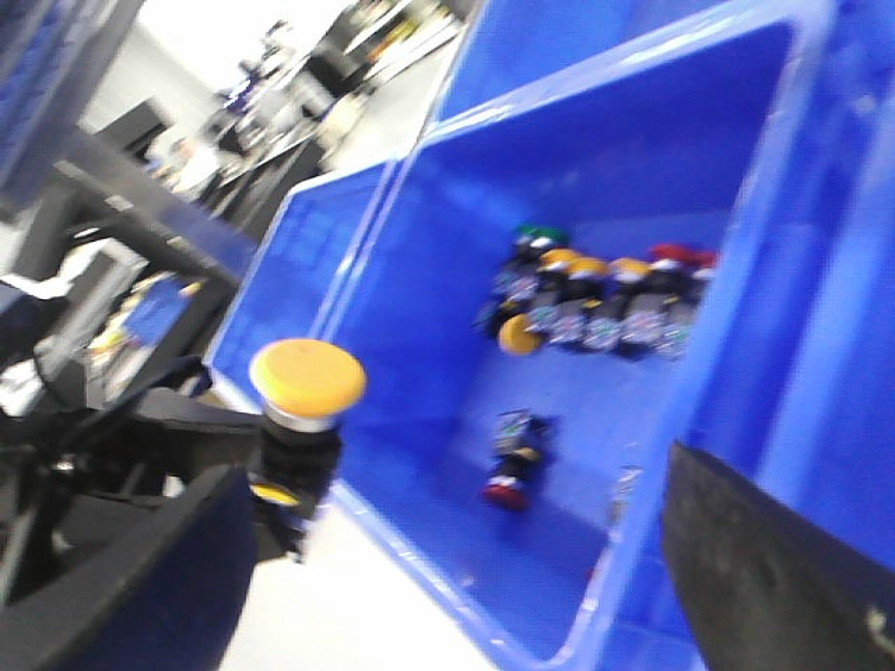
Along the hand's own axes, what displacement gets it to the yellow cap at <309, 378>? left 5.0 cm, down 3.5 cm, forward 12.5 cm
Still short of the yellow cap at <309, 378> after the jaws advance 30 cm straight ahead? no
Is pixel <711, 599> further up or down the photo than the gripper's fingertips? down
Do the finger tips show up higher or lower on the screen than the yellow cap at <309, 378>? lower
